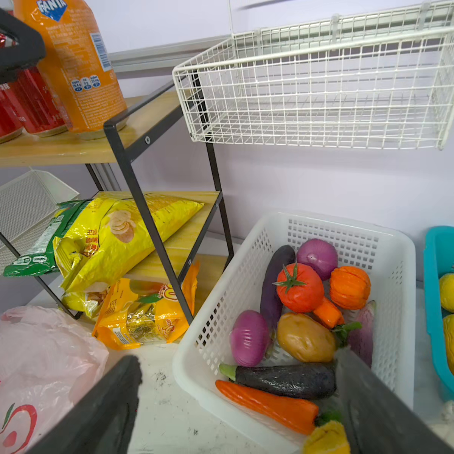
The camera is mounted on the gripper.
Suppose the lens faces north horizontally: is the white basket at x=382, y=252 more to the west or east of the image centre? East
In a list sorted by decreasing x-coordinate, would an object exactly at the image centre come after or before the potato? After
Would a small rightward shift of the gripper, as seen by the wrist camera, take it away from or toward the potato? Toward
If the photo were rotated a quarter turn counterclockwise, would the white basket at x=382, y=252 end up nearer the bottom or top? Top
